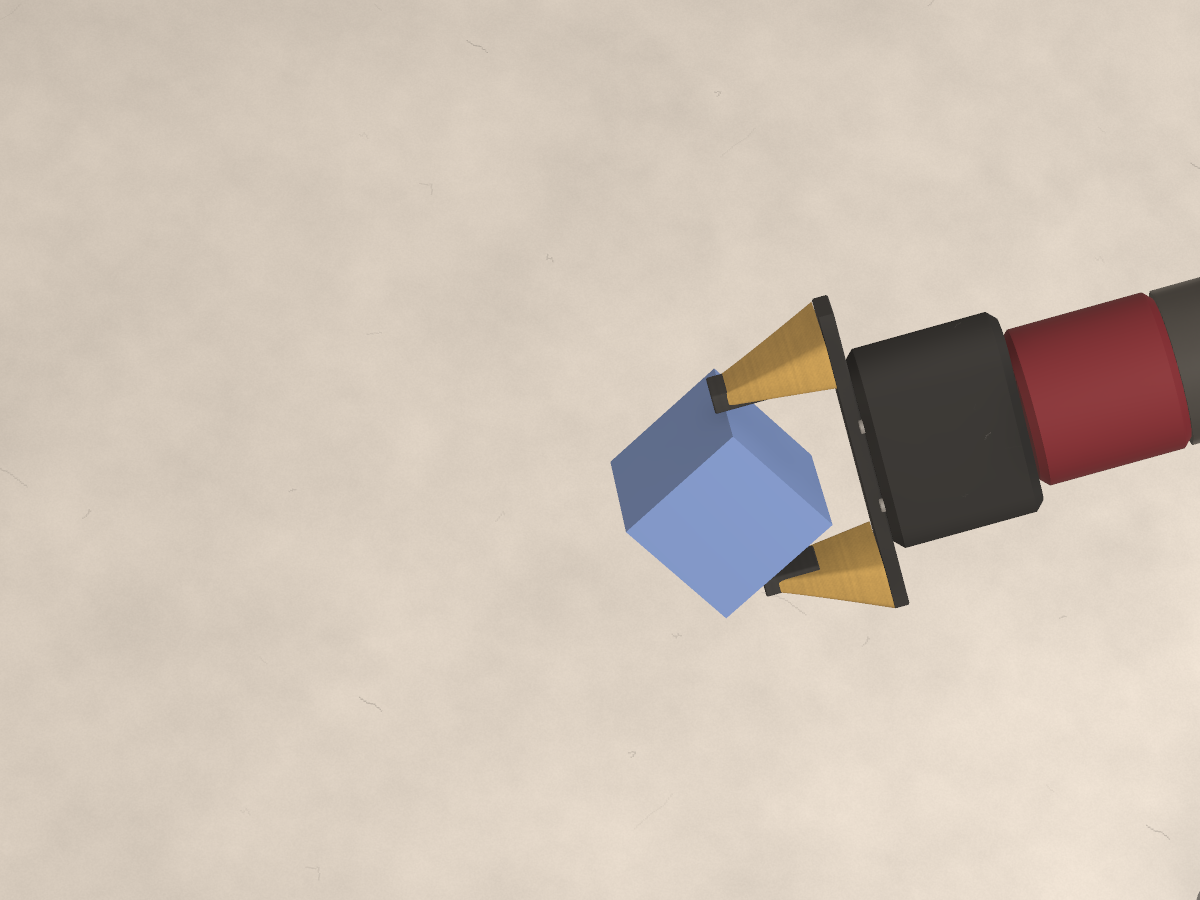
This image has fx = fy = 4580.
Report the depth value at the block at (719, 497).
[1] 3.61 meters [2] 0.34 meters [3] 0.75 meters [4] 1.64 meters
[4]
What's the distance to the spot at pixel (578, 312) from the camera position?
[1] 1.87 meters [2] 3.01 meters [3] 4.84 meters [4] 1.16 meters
[1]
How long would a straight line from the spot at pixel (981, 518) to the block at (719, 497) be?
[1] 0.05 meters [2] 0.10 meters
[2]
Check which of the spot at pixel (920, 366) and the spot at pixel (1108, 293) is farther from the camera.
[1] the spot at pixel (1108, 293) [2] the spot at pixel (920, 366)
[1]
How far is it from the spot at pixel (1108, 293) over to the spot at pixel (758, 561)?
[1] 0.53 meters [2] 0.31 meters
[2]
